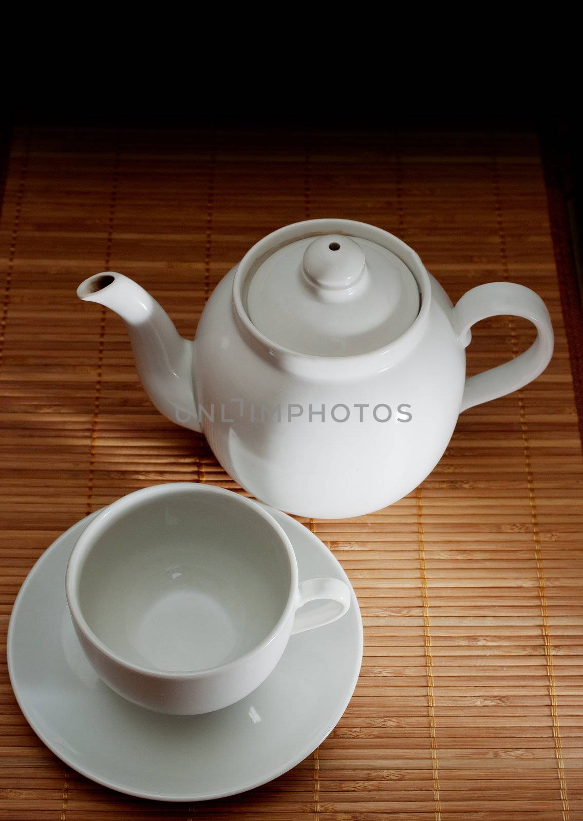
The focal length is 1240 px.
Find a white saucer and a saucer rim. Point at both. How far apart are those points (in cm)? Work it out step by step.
White saucer: pixel (177, 739), depth ≈ 52.2 cm
Saucer rim: pixel (183, 797), depth ≈ 50.6 cm
Difference in the image plane ≈ 2.0 cm
Depth difference = 52.2 - 50.6 = 1.6 cm
Straight-line distance = √(difference in the image plane² + depth difference²) = √(2.0² + 1.6²) = 2.6 cm
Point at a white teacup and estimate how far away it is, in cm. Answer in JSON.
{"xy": [189, 596], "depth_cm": 57.7}
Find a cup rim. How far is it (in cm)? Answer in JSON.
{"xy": [135, 503], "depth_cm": 54.2}
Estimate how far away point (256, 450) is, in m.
0.545
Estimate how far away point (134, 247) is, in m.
0.695
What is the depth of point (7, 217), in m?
0.700
